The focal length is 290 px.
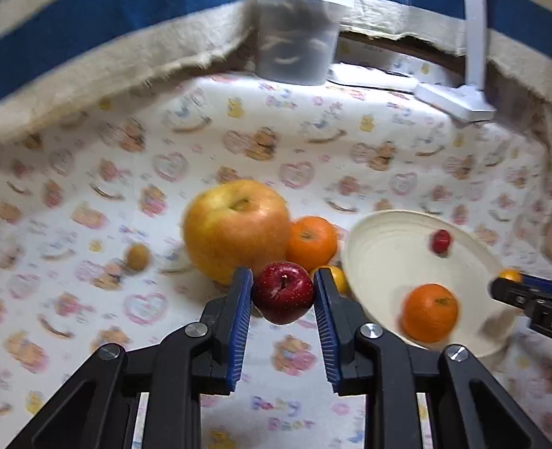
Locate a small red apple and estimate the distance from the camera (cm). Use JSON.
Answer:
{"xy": [284, 299], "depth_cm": 10.8}

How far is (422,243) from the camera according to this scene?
0.306m

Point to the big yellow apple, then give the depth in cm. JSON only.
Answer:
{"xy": [236, 232], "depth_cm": 19.3}

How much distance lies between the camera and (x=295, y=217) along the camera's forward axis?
31.9 centimetres

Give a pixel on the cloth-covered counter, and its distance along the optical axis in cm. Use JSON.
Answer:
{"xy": [45, 263], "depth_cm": 21.7}

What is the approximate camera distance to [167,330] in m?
0.197

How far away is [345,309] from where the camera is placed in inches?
3.64

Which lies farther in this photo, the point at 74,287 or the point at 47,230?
the point at 47,230

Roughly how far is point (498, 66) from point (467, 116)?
0.111 metres

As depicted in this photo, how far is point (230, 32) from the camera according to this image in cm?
22.2

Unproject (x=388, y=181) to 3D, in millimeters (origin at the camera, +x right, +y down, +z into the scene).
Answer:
(132, -49, 320)

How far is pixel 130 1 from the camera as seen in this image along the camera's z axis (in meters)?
0.158

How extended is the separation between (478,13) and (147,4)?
355 mm

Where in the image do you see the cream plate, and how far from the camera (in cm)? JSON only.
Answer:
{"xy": [381, 230], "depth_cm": 30.7}

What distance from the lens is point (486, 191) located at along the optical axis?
341 millimetres

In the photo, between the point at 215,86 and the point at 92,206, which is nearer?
the point at 215,86

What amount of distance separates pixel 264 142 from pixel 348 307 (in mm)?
215

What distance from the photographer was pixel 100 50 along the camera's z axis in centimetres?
17.2

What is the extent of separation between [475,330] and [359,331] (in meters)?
0.217

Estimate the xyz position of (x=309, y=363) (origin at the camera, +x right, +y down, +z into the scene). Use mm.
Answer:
(23, 100, 190)

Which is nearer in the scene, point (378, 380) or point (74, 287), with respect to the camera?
point (378, 380)
